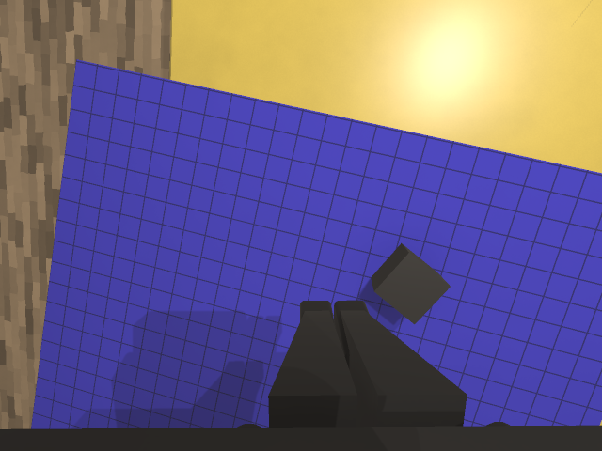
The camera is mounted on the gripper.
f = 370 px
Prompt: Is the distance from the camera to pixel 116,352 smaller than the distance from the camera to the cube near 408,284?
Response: no

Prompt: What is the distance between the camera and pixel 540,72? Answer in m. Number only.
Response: 0.231

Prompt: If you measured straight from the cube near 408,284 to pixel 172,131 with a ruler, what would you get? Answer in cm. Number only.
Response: 19.4

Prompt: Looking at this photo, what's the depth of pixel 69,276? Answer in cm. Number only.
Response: 29.1

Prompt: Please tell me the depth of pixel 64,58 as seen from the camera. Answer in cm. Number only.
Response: 91.1

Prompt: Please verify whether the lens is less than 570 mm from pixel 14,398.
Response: no

